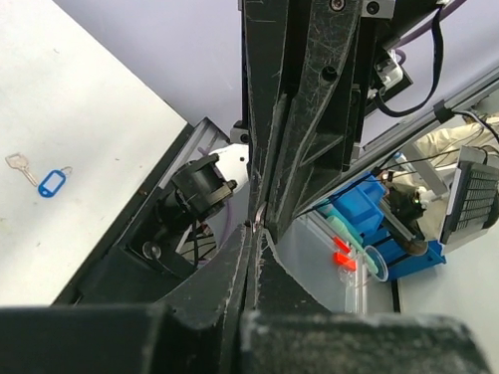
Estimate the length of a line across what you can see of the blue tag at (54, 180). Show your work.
True size ≈ 4.4 cm
Endpoints: (41, 195), (62, 172)
Apparent size = √((62 - 41)² + (195 - 172)²) = 31 px
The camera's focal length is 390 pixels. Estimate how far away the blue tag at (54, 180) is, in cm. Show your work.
Distance from the camera = focal length × true size / apparent size = 390 × 4.4 / 31 = 55.4 cm
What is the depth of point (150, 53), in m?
0.80
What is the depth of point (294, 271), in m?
0.82
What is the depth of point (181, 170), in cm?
56.4
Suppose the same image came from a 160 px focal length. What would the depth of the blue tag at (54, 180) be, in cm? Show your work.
Distance from the camera = focal length × true size / apparent size = 160 × 4.4 / 31 = 22.7 cm
